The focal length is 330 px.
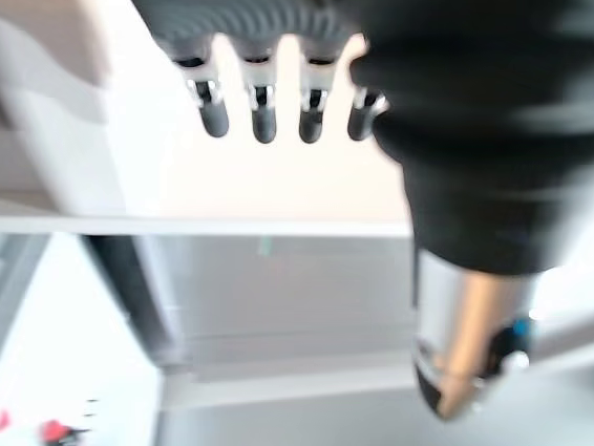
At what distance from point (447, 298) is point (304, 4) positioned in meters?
0.077

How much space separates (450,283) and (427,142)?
0.041m

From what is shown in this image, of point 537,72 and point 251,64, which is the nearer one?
point 537,72

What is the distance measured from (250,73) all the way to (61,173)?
0.122 metres

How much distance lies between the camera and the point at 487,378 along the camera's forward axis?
116 millimetres

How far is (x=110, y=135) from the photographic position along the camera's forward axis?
0.174m

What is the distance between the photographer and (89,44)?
141mm

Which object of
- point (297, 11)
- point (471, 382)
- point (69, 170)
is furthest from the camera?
point (69, 170)

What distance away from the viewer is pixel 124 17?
0.147m

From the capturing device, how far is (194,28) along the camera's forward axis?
8.1 cm

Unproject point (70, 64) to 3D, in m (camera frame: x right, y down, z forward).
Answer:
(-0.096, -0.067, 0.144)

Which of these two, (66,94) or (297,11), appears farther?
(66,94)

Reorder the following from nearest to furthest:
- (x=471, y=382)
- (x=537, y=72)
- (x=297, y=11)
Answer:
(x=537, y=72) → (x=297, y=11) → (x=471, y=382)

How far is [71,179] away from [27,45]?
0.225 feet

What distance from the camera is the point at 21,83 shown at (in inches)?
5.74

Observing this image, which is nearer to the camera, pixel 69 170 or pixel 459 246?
pixel 459 246

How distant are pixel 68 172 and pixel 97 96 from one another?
0.049m

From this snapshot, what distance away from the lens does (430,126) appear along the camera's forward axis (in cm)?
6.0

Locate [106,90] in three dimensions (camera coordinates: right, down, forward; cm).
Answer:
(-8.9, -6.2, 15.9)

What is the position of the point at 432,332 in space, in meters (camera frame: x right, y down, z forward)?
(0.044, 0.036, 0.107)

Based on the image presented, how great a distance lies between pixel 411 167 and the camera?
67 mm

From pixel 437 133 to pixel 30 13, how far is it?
155 millimetres

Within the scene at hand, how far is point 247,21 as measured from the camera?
0.074 meters
